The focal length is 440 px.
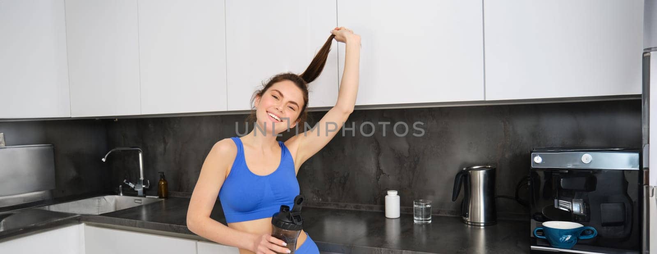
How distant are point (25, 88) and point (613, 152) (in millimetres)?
2587

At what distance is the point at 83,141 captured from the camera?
2.81 m

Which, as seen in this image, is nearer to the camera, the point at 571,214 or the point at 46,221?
the point at 571,214

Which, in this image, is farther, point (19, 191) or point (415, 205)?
point (19, 191)

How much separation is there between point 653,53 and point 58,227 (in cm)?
242

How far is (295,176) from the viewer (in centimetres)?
155

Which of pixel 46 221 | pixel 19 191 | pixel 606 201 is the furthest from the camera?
pixel 19 191

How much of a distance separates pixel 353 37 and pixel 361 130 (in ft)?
2.03

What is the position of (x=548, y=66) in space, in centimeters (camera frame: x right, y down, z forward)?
(72, -20, 142)

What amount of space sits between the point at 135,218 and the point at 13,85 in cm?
94

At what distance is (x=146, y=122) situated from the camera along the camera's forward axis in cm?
275

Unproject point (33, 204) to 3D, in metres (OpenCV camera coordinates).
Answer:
(-1.71, 0.45, 2.52)

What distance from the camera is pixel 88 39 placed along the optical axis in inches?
91.9

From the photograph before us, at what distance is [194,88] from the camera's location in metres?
2.03

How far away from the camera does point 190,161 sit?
2.59 metres

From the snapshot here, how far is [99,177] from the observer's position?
290 cm

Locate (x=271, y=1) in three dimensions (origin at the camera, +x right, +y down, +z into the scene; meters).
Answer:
(-0.24, -0.54, 1.85)

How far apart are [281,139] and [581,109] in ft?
4.54

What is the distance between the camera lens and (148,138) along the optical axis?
275 cm

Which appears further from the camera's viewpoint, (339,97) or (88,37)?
(88,37)

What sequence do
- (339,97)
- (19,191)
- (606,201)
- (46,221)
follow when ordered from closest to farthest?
(606,201)
(339,97)
(46,221)
(19,191)

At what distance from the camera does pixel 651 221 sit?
118 cm

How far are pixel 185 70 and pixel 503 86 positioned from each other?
4.57 ft
